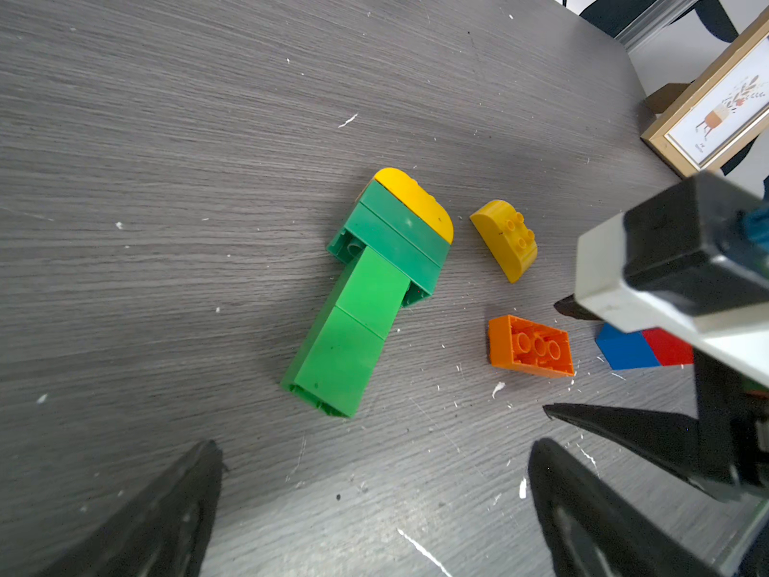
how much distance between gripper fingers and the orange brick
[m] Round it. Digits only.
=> 0.17
